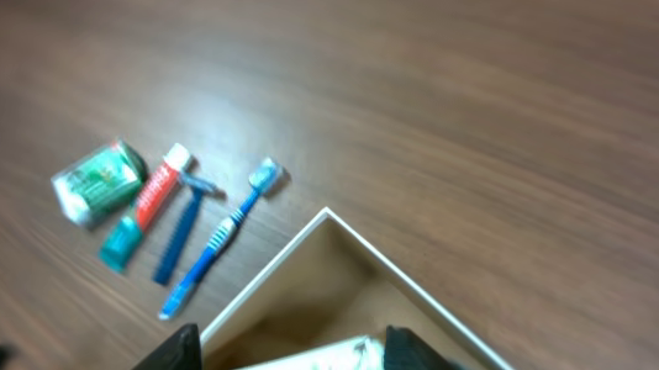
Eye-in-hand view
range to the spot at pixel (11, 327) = 39.6 cm
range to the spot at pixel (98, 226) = 42.0 cm
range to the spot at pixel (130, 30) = 50.6 cm
